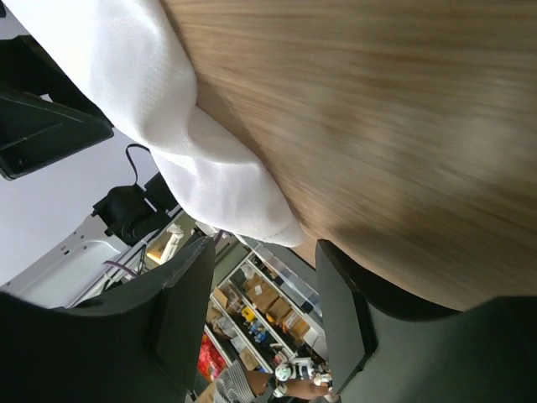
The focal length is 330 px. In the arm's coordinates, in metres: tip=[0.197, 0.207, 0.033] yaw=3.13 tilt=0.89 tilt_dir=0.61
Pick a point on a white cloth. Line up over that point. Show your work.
White cloth: at (118, 48)
Spot straight below the gripper: (299, 205)
Gap right in the image ≈ -0.073 m
Gap up in the image ≈ 0.058 m
Image right, in the arm's axes = (cos(yaw), sin(yaw)) = (cos(3.13), sin(3.13)) = (-1.000, 0.012)
Image up, in the arm's axes = (-sin(yaw), cos(yaw)) = (-0.012, -1.000)
Move = gap right × image right + gap up × image up = -0.073 × (-1.000, 0.012) + 0.058 × (-0.012, -1.000) = (0.072, -0.059) m
Target = tip + move = (0.197, 0.207) + (0.072, -0.059) = (0.269, 0.148) m
Distance to move = √(0.072² + (-0.059)²) = 0.093 m
Lined up before moving (within 0.02 m)? 0.093 ≥ 0.02, so no
